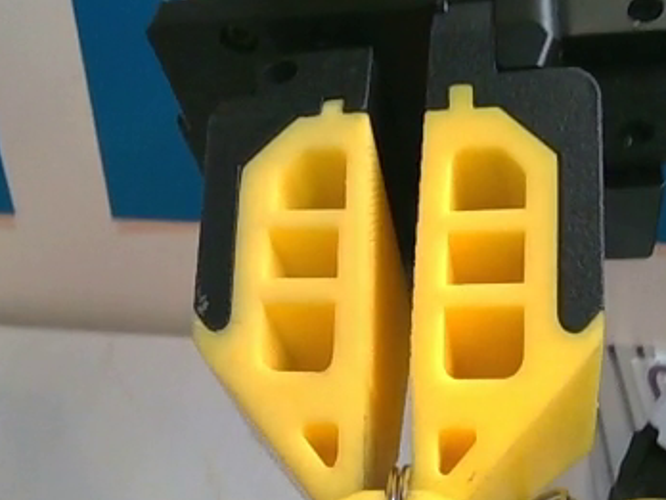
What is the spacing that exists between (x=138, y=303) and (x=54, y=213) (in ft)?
0.437

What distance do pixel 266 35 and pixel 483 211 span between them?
0.048 meters

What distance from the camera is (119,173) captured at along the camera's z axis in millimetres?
797

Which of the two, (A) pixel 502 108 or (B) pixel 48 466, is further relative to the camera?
(B) pixel 48 466

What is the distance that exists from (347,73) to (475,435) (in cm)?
6.0

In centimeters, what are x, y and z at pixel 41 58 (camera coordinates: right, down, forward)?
(-28.4, -18.7, 75.4)

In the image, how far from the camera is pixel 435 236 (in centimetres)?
10.4

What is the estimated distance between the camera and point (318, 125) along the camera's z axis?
4.56 inches

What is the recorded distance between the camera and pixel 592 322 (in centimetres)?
9.6

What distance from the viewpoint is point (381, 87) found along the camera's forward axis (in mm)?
127

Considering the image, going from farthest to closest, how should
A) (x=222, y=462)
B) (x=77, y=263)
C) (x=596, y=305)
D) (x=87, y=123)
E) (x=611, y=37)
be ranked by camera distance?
1. (x=77, y=263)
2. (x=87, y=123)
3. (x=222, y=462)
4. (x=611, y=37)
5. (x=596, y=305)

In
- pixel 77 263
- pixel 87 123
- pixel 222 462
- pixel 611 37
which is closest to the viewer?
pixel 611 37

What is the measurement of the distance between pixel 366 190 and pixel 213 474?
0.592 metres

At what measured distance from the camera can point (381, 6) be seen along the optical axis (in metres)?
0.122

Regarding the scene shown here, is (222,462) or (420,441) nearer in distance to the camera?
(420,441)

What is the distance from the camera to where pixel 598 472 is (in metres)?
0.631

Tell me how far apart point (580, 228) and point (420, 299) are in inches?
0.94

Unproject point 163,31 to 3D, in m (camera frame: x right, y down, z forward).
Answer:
(-0.029, -0.038, 0.132)

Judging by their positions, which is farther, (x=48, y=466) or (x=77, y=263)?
(x=77, y=263)

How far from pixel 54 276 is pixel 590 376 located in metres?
0.850

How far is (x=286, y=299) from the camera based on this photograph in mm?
108

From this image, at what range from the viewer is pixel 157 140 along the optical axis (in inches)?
30.31

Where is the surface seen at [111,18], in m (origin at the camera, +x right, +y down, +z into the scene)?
(-0.207, -0.218, 0.721)
